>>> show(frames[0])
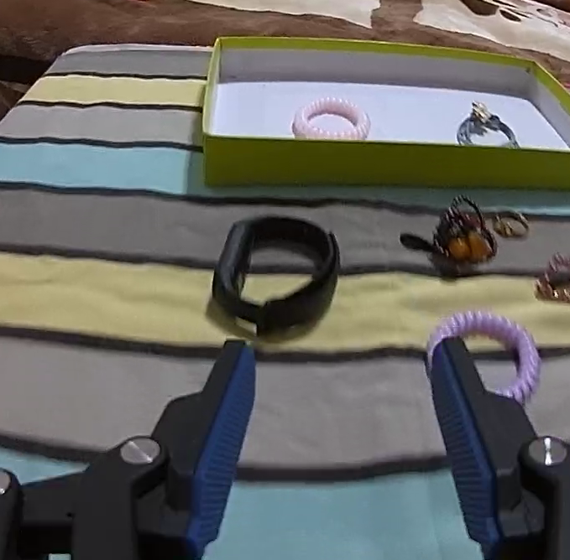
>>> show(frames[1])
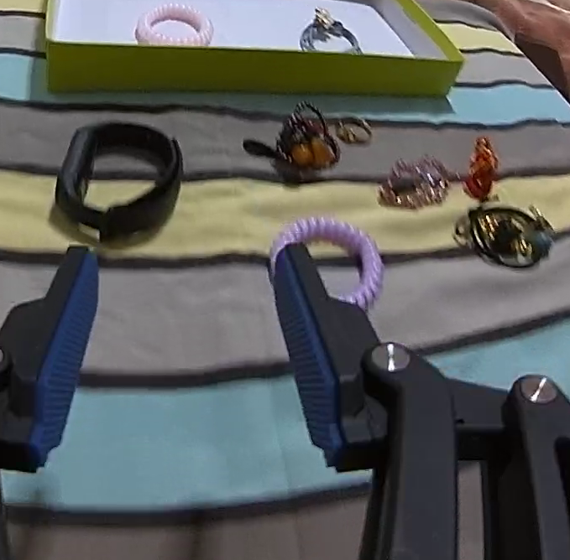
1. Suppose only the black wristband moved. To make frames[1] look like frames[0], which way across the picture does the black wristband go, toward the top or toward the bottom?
toward the bottom
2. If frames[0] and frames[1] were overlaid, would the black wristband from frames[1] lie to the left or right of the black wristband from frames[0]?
left
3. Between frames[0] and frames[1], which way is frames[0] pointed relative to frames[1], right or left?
left
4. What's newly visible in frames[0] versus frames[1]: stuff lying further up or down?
up
